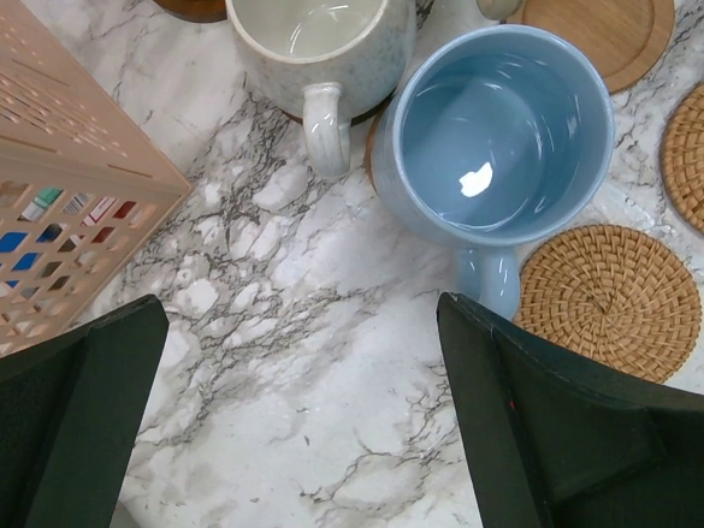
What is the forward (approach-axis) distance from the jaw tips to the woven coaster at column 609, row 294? ~6.6 centimetres
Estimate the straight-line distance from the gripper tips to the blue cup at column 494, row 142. ~17.8 centimetres
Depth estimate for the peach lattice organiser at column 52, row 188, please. ~21.1 centimetres
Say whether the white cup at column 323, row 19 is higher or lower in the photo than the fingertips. higher
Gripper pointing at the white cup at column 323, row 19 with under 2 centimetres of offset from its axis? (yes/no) yes
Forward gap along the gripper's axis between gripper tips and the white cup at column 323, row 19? ~20.5 centimetres
